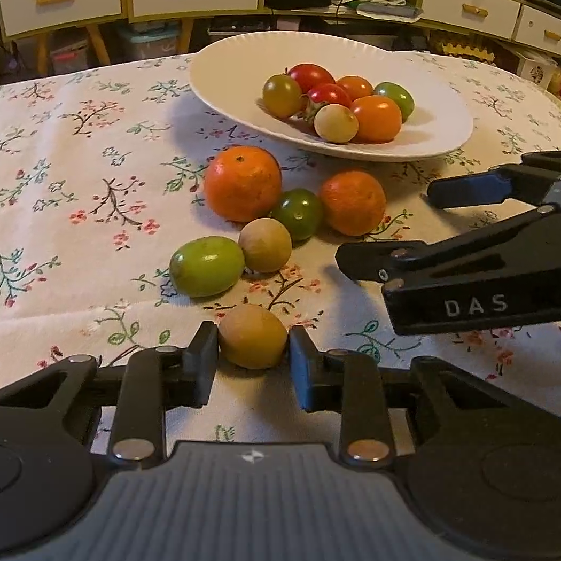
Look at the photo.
On screen, relative to the dark green tomato near (297, 210), is the plate near (230, 72) up or down? Answer in JSON.
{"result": "up"}
Judging by depth from the camera, is the small tan fruit near (253, 338) farther or closer than the plate near (230, 72)? Answer in JSON.
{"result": "closer"}
Which way along the image's horizontal axis does the floral cloth near (16, 234) need to go to meet the dark green tomato near (297, 210)? Reply with left or right. Answer in JSON.
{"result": "right"}
Someone wants to drag the plate near (230, 72) to the floral cloth near (16, 234). Do they drag it right or left in the picture? Answer in JSON.
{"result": "left"}
Is the 10 mm opening of the gripper wide enough for the dark green tomato near (297, 210)? Answer in JSON.
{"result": false}
Assuming the plate near (230, 72) stays put, should the floral cloth near (16, 234) be carried down or up in the picture to reach it? Answer in JSON.
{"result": "up"}
